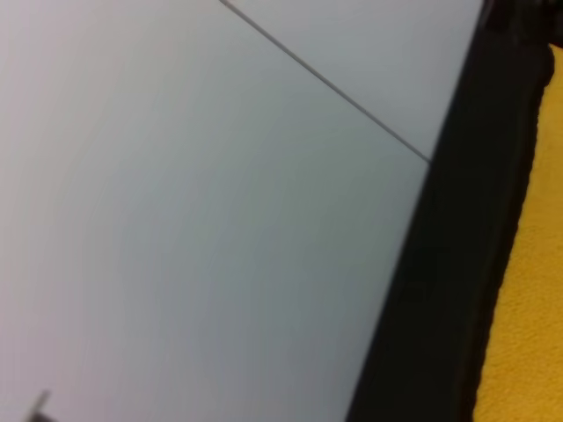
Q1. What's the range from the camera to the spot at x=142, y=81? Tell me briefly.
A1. Looks like 41.3 cm.

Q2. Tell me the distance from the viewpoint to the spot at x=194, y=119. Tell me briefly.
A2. The depth is 42.0 cm.

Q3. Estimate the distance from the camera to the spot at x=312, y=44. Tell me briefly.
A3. It's 48.7 cm away.

